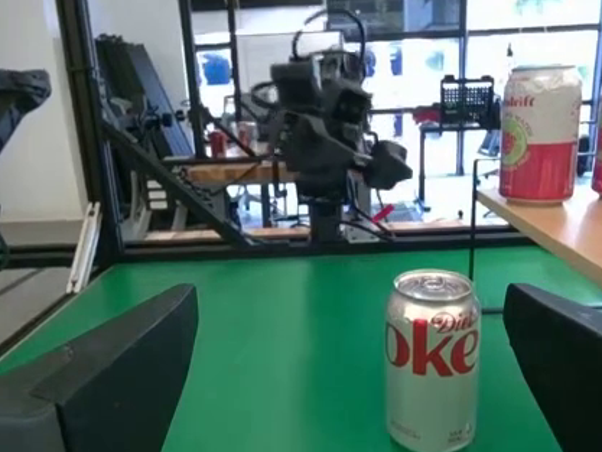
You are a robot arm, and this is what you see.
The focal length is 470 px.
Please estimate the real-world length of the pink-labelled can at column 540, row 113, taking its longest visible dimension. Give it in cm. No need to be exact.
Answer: 12 cm end to end.
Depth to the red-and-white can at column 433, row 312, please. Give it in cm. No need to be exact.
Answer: Somewhere near 31 cm.
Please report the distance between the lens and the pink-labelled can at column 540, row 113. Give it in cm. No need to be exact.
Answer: 41 cm from the camera.
